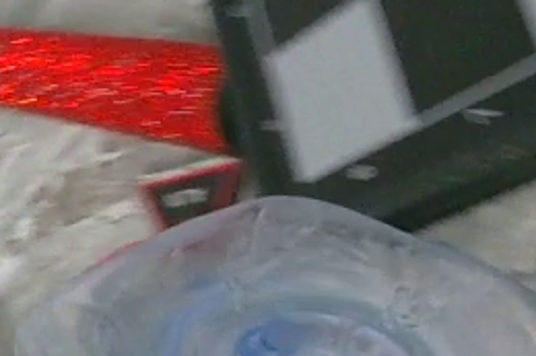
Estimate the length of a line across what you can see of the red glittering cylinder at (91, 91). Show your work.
Actual size ≈ 3.6 cm
Opposite edges: (85, 124), (104, 35)
Size in pixels = sqrt((104 - 85)^2 + (124 - 35)^2) = 91 px
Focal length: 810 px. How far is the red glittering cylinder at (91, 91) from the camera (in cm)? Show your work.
Distance = focal length * actual size / size in pixels = 810 * 3.6 / 91 = 32.0 cm
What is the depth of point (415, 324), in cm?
7.6
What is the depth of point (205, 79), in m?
0.273
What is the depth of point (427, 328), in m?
0.076
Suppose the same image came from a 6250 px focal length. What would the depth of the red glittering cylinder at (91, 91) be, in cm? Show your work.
Distance = focal length * actual size / size in pixels = 6250 * 3.6 / 91 = 247.3 cm
